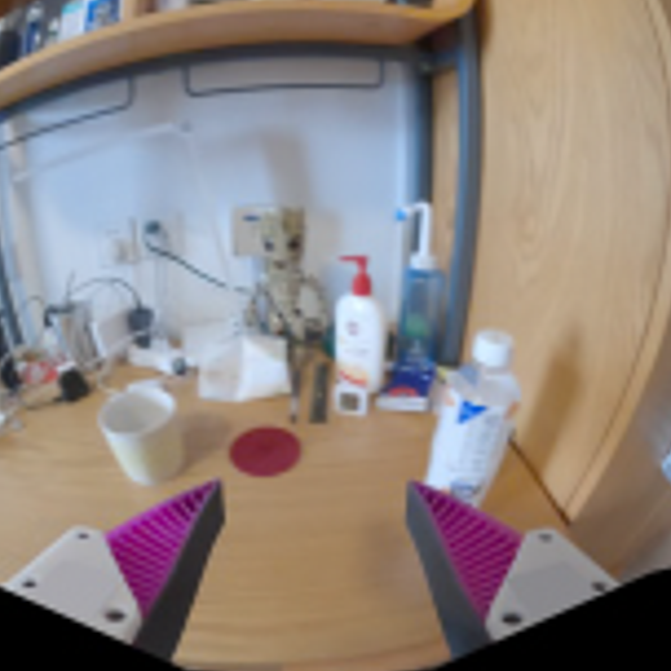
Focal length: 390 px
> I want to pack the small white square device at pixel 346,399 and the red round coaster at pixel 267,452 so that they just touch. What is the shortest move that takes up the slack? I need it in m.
0.079 meters.
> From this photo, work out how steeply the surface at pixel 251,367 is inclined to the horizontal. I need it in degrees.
62°.
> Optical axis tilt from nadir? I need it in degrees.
62°.
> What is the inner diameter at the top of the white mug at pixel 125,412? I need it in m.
0.085 meters.
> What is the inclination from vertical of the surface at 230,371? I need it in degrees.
26°.
